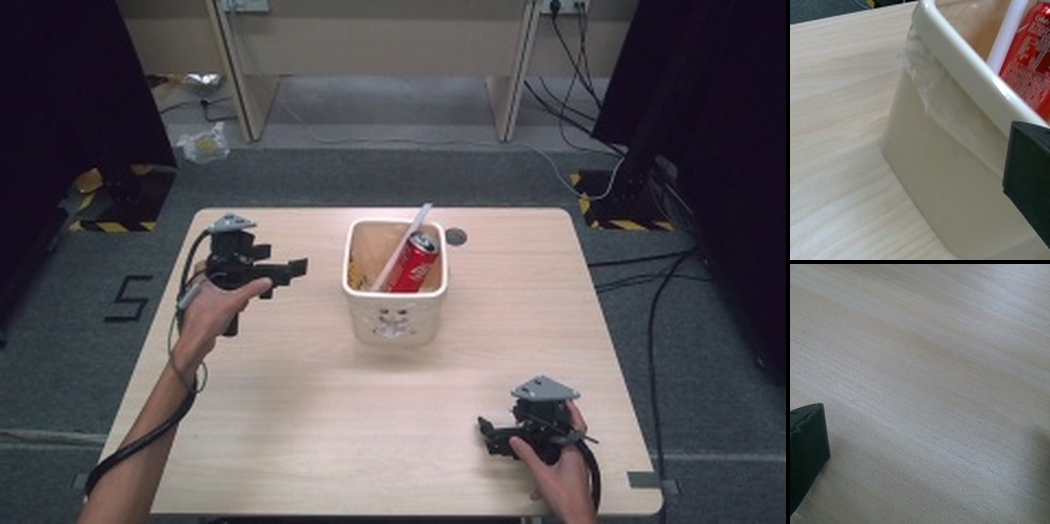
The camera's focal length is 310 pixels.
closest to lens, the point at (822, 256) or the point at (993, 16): The point at (822, 256).
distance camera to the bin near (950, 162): 217 mm.
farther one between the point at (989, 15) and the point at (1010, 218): The point at (989, 15).
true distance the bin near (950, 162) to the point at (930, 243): 85 mm.
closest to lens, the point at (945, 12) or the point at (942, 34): The point at (942, 34).
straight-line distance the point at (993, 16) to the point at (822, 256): 232 mm.
